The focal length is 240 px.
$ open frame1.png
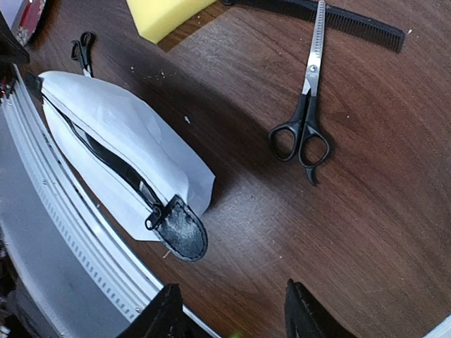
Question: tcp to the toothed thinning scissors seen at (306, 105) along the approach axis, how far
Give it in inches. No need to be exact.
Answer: 5

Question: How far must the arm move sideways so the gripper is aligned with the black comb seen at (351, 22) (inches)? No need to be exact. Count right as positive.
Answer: 4

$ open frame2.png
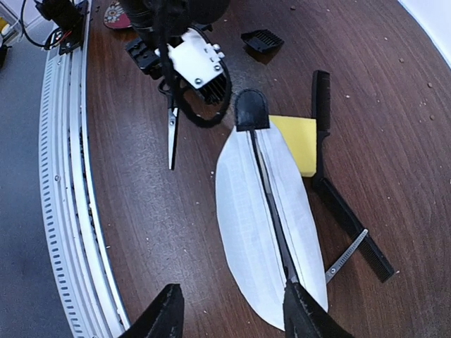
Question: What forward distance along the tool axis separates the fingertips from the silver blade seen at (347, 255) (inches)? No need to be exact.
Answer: 5

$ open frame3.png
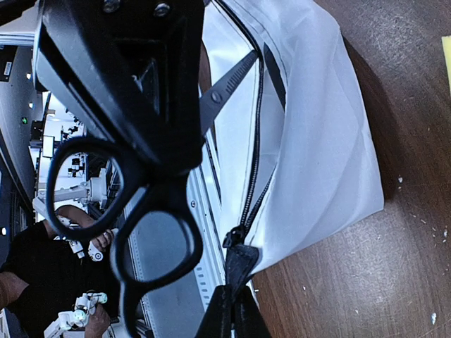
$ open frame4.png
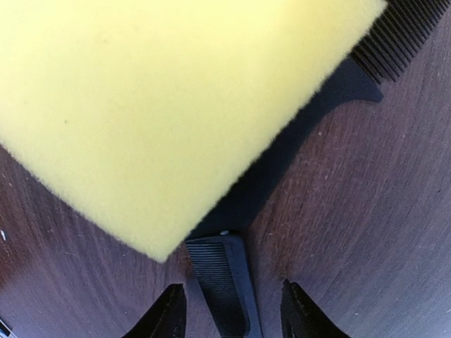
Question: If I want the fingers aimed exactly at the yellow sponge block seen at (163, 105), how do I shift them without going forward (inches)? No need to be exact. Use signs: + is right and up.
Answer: (0, 3)

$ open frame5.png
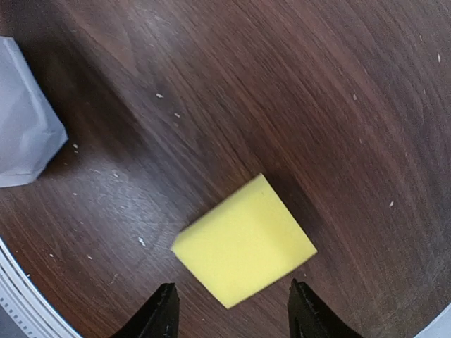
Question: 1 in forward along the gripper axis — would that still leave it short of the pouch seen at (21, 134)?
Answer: yes

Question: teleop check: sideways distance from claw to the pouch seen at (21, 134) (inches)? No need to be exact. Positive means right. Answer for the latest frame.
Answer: -6

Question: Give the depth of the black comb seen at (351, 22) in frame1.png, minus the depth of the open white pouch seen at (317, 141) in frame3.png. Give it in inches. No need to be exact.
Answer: 3

